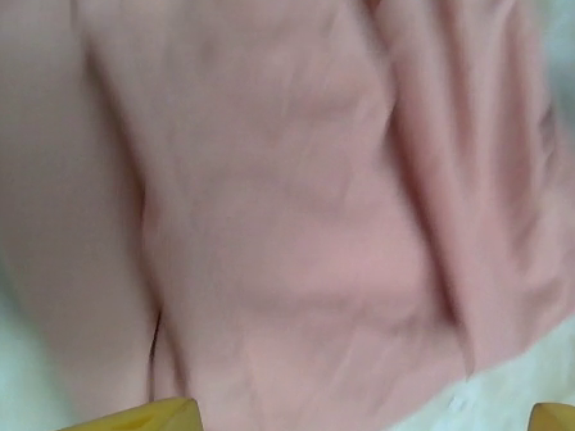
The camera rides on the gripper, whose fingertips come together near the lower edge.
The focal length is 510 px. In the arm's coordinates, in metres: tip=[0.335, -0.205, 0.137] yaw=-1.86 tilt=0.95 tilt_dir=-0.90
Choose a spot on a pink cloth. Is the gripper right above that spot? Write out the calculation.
Pink cloth: pixel (360, 208)
Going straight down, the gripper lands at: (165, 404)
Offset right in the image ≈ 0.058 m
Offset up in the image ≈ 0.078 m
Image right, in the arm's axes = (cos(yaw), sin(yaw)) = (cos(-1.86), sin(-1.86)) = (-0.285, -0.958)
Image up, in the arm's axes = (-sin(yaw), cos(yaw)) = (0.958, -0.285)
Move = offset right × image right + offset up × image up = 0.058 × (-0.285, -0.958) + 0.078 × (0.958, -0.285) = (0.058, -0.078) m
Goal = tip + move = (0.335, -0.205) + (0.058, -0.078) = (0.393, -0.283) m
Distance to move = √(0.058² + (-0.078)²) = 0.097 m
Lined up (within 0.02 m)? 0.097 ≥ 0.02, so no
